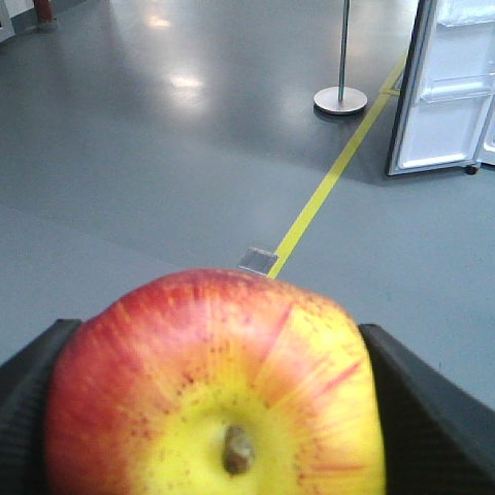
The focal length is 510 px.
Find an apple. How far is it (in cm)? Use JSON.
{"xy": [220, 382], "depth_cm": 9.1}
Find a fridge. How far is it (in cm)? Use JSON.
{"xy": [474, 100], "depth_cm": 191.0}
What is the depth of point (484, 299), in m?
1.638
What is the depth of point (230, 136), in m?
2.506
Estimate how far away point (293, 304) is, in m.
0.099
